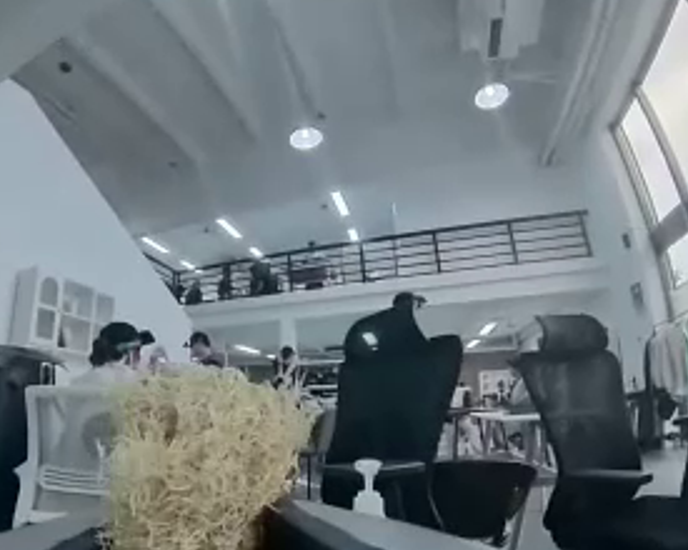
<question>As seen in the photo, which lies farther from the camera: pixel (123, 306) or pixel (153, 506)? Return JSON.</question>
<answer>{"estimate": "pixel (123, 306)"}</answer>
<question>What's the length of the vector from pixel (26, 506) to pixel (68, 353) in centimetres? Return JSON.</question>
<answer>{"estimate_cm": 212}</answer>
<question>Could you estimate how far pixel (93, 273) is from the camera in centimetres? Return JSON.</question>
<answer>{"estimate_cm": 318}</answer>
